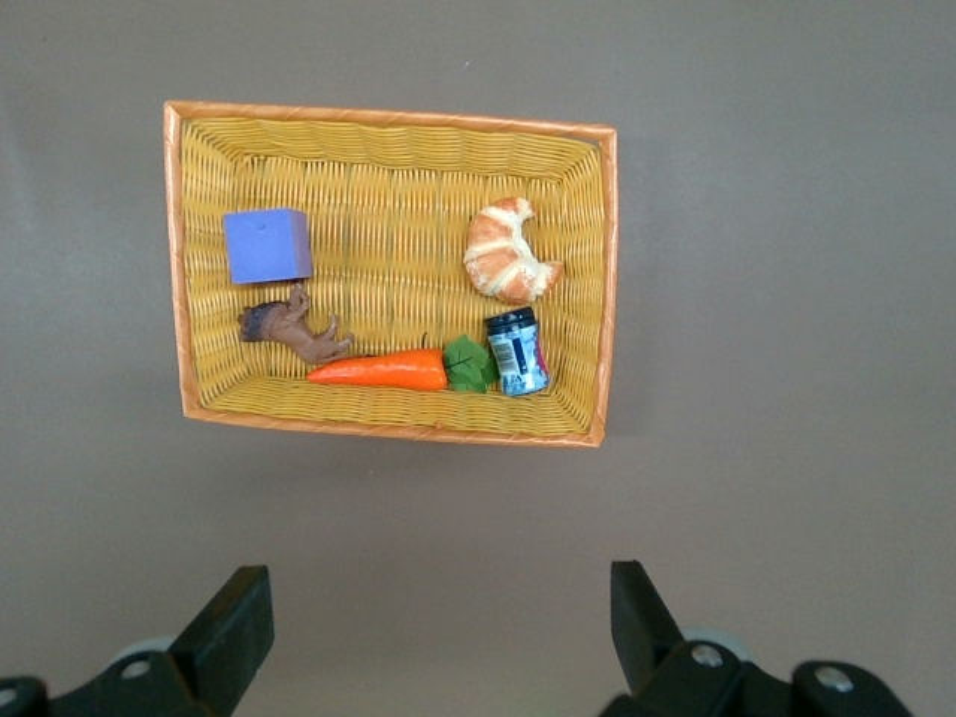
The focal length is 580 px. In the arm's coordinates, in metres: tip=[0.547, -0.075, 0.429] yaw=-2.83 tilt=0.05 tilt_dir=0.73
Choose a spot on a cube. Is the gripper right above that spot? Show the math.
Cube: pixel (266, 239)
Spot straight below the gripper: (485, 368)
Error right in the picture: about -0.193 m
Error up in the picture: about 0.120 m
Picture right, in the arm's axes = (cos(yaw), sin(yaw)) = (cos(-2.83), sin(-2.83)) = (-0.952, -0.307)
Picture up, in the arm's axes = (-sin(yaw), cos(yaw)) = (0.307, -0.952)
Move = error right * picture right + error up * picture up = -0.193 * (-0.952, -0.307) + 0.120 * (0.307, -0.952) = (0.221, -0.055) m
Goal = tip + move = (0.547, -0.075) + (0.221, -0.055) = (0.768, -0.130) m
Distance to move = sqrt(0.221^2 + (-0.055)^2) = 0.228 m
Lined up (within 0.02 m)? 0.228 >= 0.02, so no
